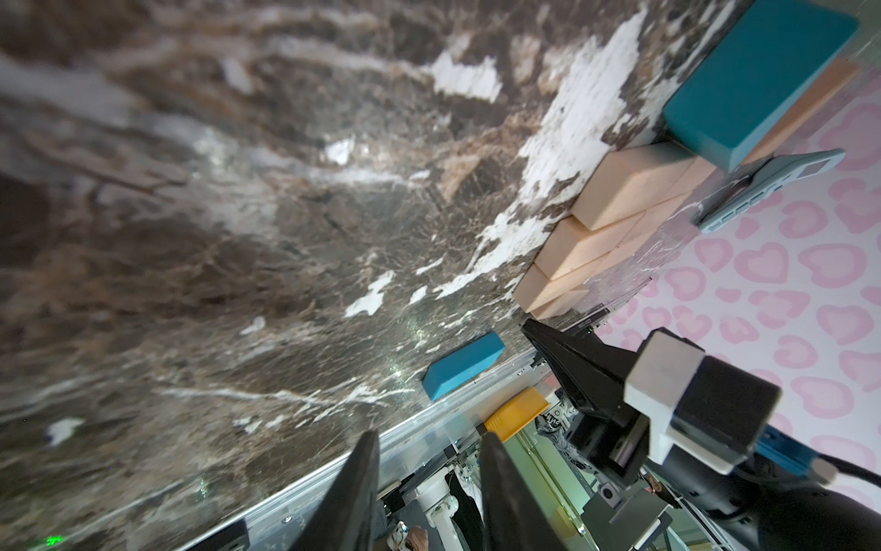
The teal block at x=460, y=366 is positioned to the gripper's right.
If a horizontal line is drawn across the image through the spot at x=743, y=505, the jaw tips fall above it.
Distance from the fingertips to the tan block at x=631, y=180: 12.3 cm.
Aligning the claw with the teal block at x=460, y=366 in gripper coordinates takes 2.0 cm right and 5.8 cm down.
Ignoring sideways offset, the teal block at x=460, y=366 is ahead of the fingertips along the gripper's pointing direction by 9.8 cm.
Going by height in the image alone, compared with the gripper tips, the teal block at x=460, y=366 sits higher.
